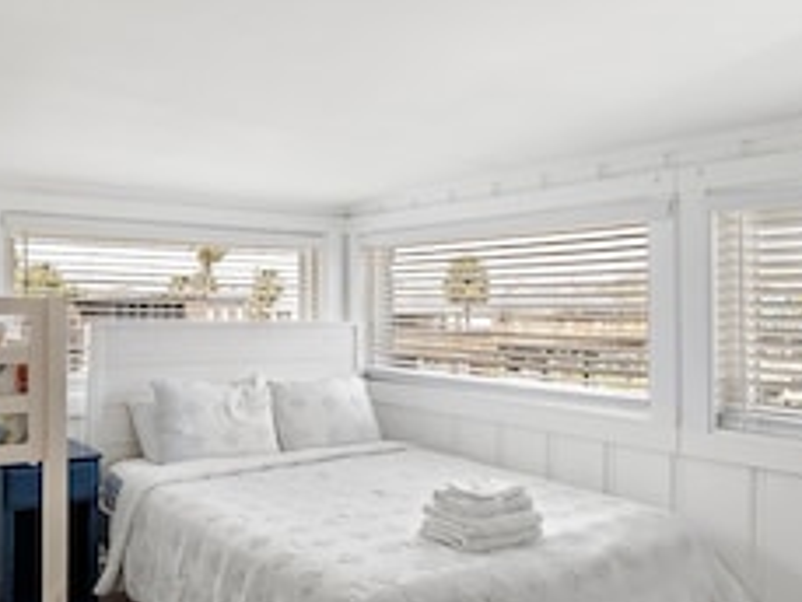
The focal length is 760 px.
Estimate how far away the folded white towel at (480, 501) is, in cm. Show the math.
Edges: (427, 501), (534, 502)
True span ≈ 35.2 cm
Span in the image = √((534 − 427)² + (502 − 501)²) = 107 px
Depth = focal length × true span ÷ span in the image = 760 × 35.2 ÷ 107 = 250.0 cm
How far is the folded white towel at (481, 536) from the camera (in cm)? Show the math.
Edges: (419, 536), (544, 531)
True span ≈ 40.4 cm
Span in the image = √((544 − 419)² + (536 − 531)²) = 125 px
Depth = focal length × true span ÷ span in the image = 760 × 40.4 ÷ 125 = 245.6 cm
